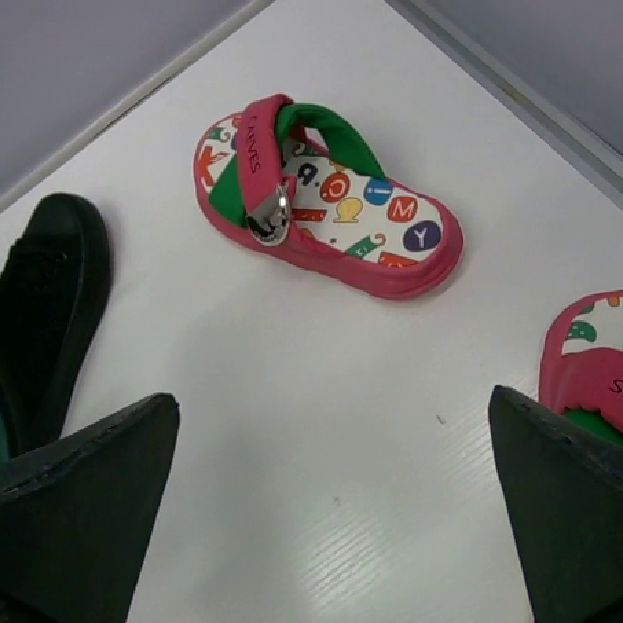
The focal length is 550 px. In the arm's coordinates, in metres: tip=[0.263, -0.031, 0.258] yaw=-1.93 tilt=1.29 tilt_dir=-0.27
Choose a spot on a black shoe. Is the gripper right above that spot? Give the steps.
Black shoe: pixel (43, 305)
Going straight down, the gripper lands at: (454, 495)
Offset right in the picture ≈ -0.321 m
Offset up in the picture ≈ 0.161 m
Picture right, in the arm's axes = (cos(yaw), sin(yaw)) = (cos(-1.93), sin(-1.93)) = (-0.352, -0.936)
Picture up, in the arm's axes = (-sin(yaw), cos(yaw)) = (0.936, -0.352)
Move = offset right × picture right + offset up × picture up = -0.321 × (-0.352, -0.936) + 0.161 × (0.936, -0.352) = (0.264, 0.244) m
New position = tip + move = (0.263, -0.031) + (0.264, 0.244) = (0.527, 0.213) m
Distance to move = √(0.264² + 0.244²) = 0.359 m
Lined up (within 0.02 m)? 0.359 ≥ 0.02, so no
